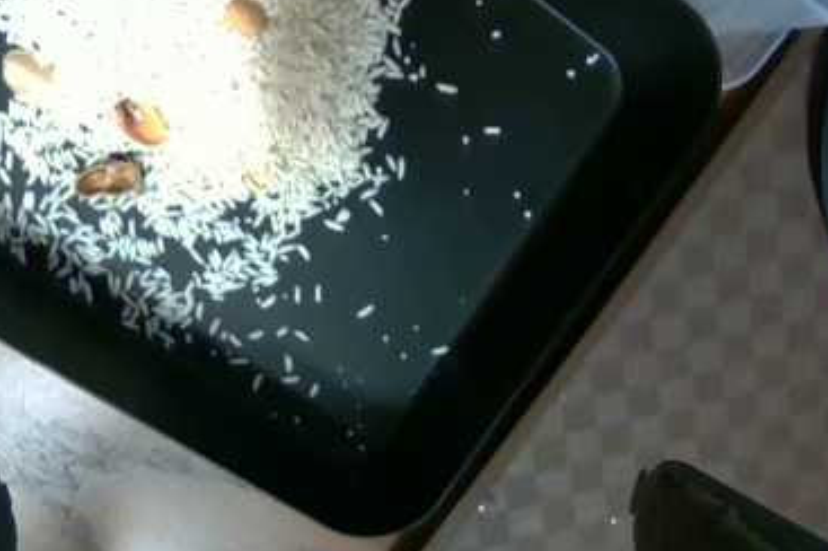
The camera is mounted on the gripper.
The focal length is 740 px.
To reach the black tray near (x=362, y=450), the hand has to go right.
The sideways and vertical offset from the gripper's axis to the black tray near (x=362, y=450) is 1.6 cm right and 10.8 cm down.
